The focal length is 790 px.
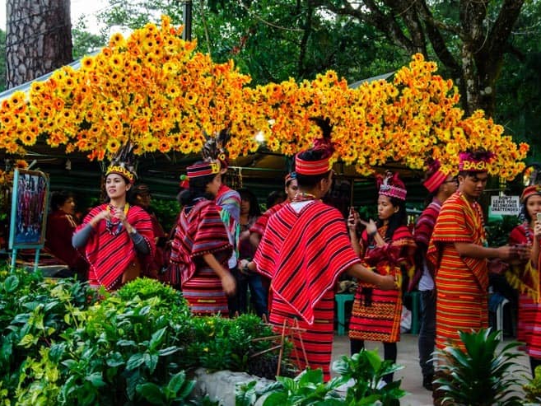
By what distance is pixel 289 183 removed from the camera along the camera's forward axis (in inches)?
295

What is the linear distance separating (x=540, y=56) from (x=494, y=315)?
7.09 meters

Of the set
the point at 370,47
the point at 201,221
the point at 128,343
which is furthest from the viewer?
the point at 370,47

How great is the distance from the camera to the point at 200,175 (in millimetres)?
5724

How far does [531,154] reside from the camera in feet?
53.2

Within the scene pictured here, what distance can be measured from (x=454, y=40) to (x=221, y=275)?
53.1ft

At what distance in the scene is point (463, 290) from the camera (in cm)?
593

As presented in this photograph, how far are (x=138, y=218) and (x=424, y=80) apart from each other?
3.32 meters

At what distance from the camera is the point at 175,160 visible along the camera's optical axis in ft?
31.3

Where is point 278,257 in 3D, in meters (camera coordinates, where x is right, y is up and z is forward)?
(0.05, -0.33, 4.79)

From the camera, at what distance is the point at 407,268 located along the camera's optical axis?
6.69 meters

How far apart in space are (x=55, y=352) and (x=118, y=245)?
2160 millimetres

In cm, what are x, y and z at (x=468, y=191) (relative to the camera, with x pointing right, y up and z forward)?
(152, 9, 607)

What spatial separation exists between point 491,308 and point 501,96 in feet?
31.1

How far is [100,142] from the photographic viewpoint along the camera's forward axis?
23.1 feet

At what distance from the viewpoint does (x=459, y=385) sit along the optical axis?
11.6 ft

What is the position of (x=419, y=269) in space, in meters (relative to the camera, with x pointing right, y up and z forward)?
(1.29, -0.58, 6.89)

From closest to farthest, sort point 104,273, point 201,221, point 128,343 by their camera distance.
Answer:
point 128,343
point 201,221
point 104,273

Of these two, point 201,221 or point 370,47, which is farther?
point 370,47

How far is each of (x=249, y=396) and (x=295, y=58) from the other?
1549 cm

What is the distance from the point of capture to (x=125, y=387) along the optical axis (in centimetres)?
409

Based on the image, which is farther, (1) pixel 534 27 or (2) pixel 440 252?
(1) pixel 534 27

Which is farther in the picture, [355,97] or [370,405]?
[355,97]
